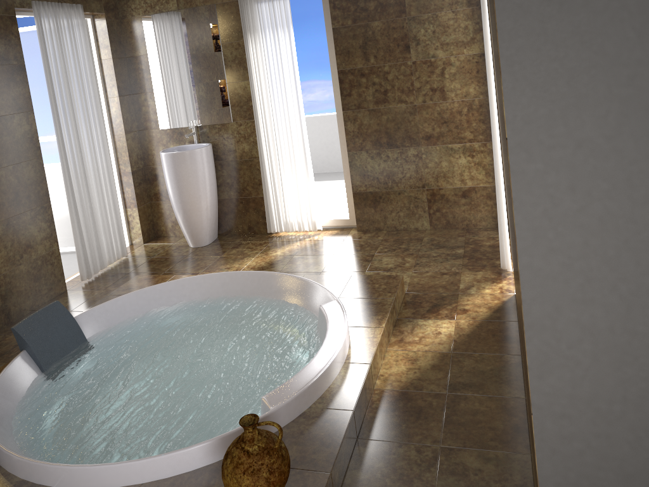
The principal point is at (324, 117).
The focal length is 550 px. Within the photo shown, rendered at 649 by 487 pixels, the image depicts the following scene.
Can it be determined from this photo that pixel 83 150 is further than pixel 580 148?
Yes

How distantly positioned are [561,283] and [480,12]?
3855mm

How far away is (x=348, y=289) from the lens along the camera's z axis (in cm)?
337

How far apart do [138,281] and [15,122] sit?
4.79ft

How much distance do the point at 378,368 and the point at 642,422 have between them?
7.18ft

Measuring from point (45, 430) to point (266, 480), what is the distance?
127 centimetres

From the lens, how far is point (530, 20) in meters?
0.63

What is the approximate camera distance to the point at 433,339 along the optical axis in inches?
114

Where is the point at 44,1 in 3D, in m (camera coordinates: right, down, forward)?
(-2.19, -0.90, 4.28)

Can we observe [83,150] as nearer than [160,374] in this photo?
No

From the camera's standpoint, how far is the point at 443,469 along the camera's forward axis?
2014 mm

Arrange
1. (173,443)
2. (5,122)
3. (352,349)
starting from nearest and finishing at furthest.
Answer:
(173,443) → (352,349) → (5,122)

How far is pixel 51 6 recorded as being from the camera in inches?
171

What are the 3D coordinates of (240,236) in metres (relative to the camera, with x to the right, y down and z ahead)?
(-0.78, 1.11, 5.09)

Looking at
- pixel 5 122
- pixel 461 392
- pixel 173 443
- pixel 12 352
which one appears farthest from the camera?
pixel 5 122

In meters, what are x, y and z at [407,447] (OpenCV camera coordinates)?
(0.33, 1.29, 2.15)

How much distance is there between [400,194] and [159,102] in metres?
2.42

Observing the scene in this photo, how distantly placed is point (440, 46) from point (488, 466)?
3034mm

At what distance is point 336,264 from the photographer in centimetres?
413

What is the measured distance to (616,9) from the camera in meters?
0.61

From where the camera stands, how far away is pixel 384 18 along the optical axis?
4.49 m

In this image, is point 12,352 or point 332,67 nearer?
point 12,352

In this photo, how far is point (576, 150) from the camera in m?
0.64
